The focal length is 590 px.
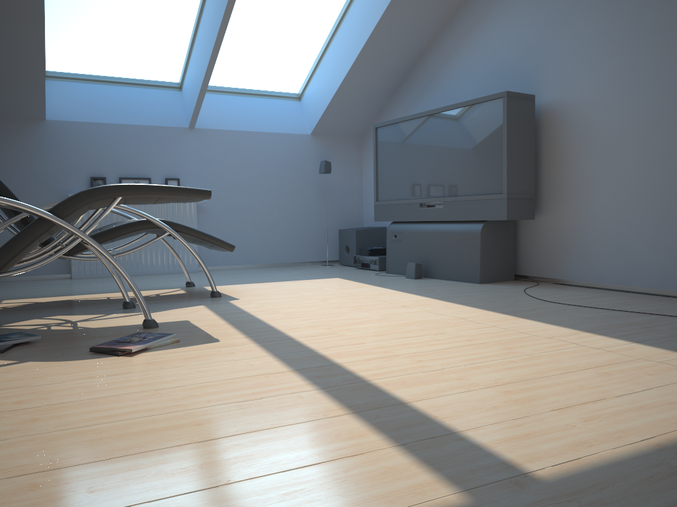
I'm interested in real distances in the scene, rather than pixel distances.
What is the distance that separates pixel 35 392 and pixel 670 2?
399 centimetres

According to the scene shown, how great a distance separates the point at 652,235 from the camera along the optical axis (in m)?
3.77

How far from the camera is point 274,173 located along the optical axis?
654 cm

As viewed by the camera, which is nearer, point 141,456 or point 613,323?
point 141,456

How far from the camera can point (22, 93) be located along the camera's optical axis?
5116 millimetres

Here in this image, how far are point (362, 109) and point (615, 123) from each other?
3.09 m

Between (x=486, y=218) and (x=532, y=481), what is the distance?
3539mm

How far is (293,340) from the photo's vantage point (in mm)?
2524

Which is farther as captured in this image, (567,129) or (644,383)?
(567,129)

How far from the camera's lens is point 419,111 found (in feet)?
19.6

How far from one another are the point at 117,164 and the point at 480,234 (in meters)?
3.59

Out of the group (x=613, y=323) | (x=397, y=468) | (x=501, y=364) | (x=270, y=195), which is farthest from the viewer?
(x=270, y=195)

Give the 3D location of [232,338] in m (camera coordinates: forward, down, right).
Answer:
(2.59, 0.38, -0.47)

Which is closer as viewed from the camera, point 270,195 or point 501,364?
point 501,364

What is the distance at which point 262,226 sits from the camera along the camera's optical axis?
21.3 feet

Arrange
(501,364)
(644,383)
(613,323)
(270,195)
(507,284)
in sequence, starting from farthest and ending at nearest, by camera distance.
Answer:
1. (270,195)
2. (507,284)
3. (613,323)
4. (501,364)
5. (644,383)

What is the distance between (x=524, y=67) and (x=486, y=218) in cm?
128

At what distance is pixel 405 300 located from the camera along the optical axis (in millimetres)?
3737

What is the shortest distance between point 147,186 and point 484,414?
6.77 feet

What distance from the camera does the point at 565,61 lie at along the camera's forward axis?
4322mm

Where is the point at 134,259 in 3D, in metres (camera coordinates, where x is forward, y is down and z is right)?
(5.78, 0.06, -2.01)

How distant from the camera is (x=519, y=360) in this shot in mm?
2119

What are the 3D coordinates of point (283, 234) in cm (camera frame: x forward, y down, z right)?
(662, -21, -62)
